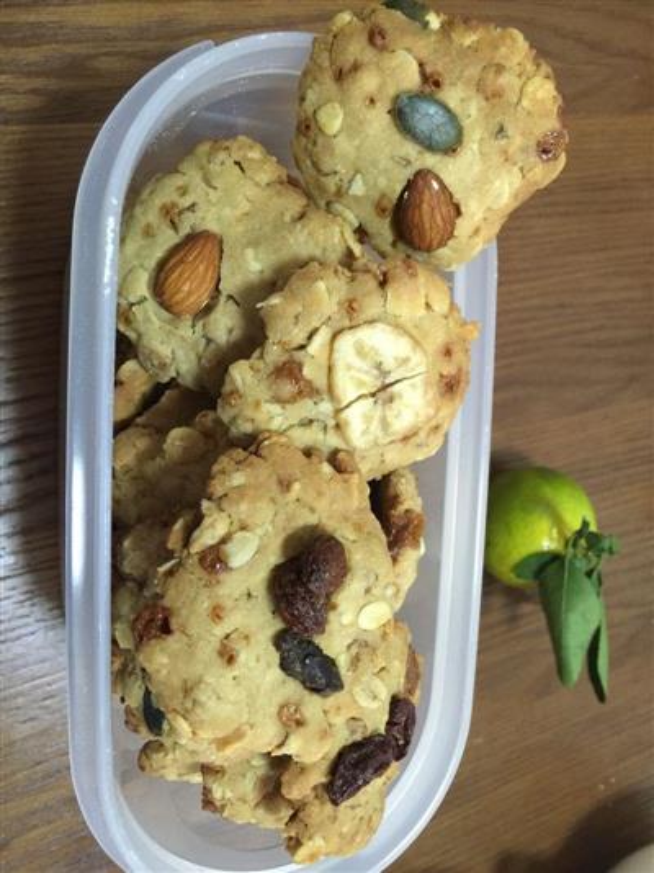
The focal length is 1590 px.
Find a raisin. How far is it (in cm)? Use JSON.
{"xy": [309, 584], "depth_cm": 37.2}
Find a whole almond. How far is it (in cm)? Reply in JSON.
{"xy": [190, 273], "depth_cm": 38.9}
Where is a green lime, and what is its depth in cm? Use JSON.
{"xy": [532, 517], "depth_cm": 48.2}
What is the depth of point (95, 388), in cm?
37.8
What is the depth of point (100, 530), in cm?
38.0
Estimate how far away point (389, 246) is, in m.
0.409
